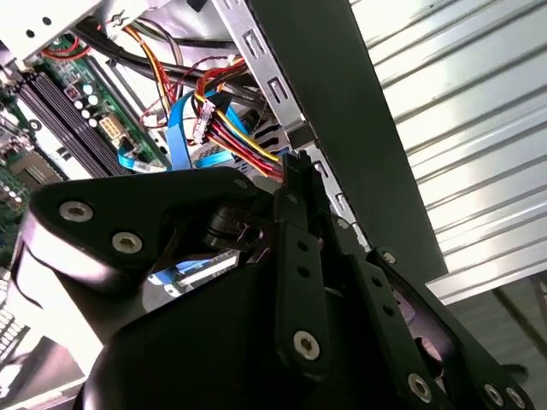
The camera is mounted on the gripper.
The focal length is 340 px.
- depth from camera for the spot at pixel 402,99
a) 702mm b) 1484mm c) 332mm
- c)
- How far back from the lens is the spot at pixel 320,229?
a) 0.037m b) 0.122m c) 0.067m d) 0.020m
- b)
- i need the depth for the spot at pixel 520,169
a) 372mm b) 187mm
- a)
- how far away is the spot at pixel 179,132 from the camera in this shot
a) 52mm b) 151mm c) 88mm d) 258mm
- b)
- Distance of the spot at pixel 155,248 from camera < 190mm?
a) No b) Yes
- b)
